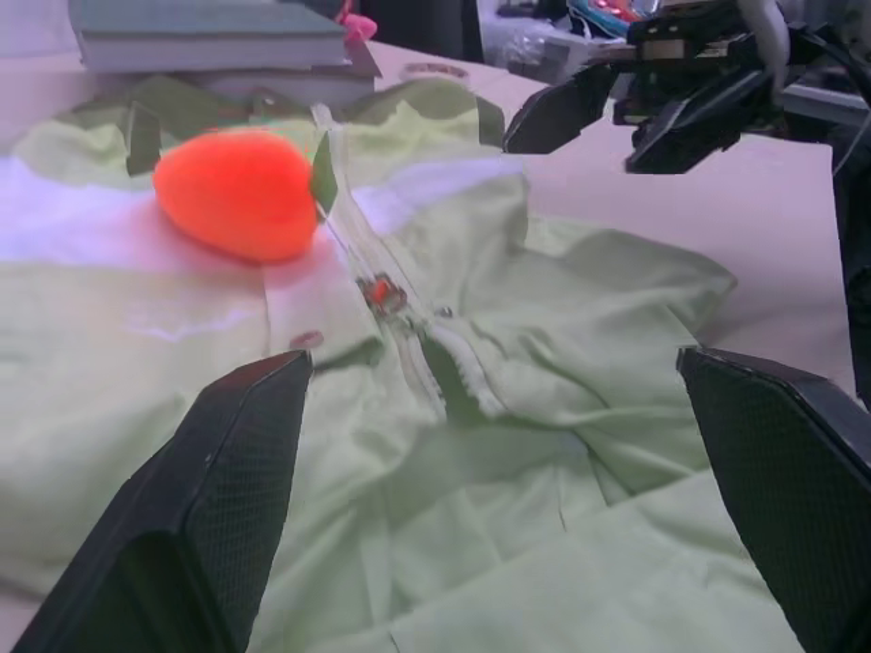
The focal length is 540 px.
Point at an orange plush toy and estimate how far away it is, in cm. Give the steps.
Position in the image: (234, 189)
Opposite edges: (160, 205), (309, 190)
Apparent size = sqrt((309 - 160)**2 + (205 - 190)**2) = 150 px
Actual size ~ 7.1 cm
Depth = focal length * actual size / apparent size = 540 * 7.1 / 150 = 25.6 cm
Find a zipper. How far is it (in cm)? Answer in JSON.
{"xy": [395, 302], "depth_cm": 23.4}
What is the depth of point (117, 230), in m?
0.257
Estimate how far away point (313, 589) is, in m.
0.136
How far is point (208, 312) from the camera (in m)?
0.224
